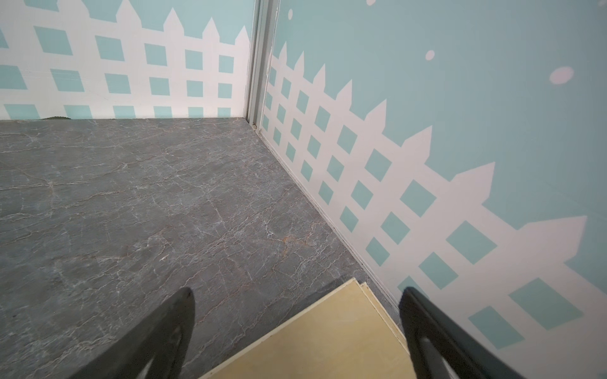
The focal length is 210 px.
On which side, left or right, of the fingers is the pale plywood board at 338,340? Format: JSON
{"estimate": "right"}
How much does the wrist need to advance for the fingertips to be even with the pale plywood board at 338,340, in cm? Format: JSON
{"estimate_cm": 6}
